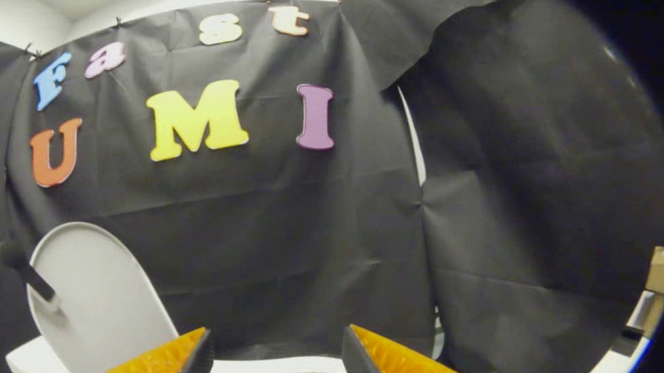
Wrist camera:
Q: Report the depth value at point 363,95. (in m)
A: 1.12
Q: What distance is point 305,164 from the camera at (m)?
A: 1.08
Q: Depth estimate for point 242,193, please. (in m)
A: 1.01
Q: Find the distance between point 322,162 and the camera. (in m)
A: 1.10
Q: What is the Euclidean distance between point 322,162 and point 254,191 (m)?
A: 0.30
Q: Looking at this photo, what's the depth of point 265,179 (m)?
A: 1.04
